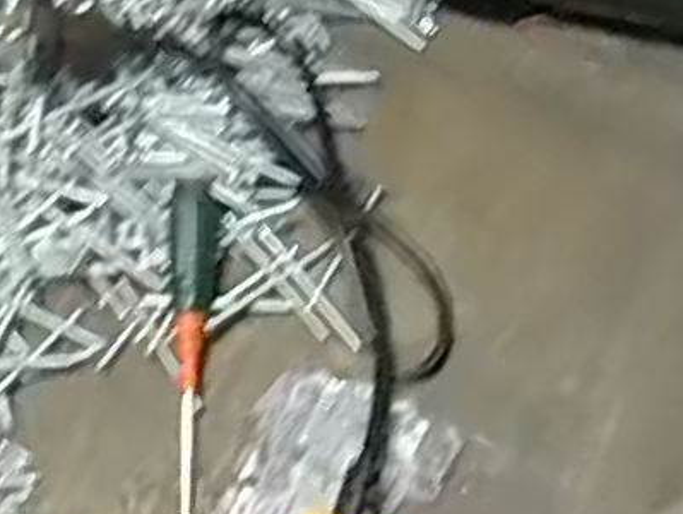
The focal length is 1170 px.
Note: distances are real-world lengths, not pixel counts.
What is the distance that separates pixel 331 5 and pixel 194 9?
0.061 m

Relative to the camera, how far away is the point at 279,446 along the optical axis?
1.335ft

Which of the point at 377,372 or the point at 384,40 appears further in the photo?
the point at 384,40

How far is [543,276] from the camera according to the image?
1.400 ft

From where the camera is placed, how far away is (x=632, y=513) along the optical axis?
400mm

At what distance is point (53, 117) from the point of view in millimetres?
421

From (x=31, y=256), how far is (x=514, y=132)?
18.5cm

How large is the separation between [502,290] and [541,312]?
0.016m

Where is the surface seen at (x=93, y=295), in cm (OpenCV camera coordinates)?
(-9.1, 1.4, 42.8)

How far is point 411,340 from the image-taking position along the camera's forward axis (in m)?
0.417

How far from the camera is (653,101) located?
45.3cm

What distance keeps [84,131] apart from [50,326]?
72 millimetres

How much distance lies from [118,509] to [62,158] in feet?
0.411

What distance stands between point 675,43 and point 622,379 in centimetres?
13.9

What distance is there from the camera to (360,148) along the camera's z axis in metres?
0.444

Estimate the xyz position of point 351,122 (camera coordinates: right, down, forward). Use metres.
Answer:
(0.004, -0.052, 0.452)

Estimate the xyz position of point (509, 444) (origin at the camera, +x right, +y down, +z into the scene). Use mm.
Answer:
(58, 65, 407)

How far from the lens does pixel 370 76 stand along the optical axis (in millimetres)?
458

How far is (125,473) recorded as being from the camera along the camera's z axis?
406 mm
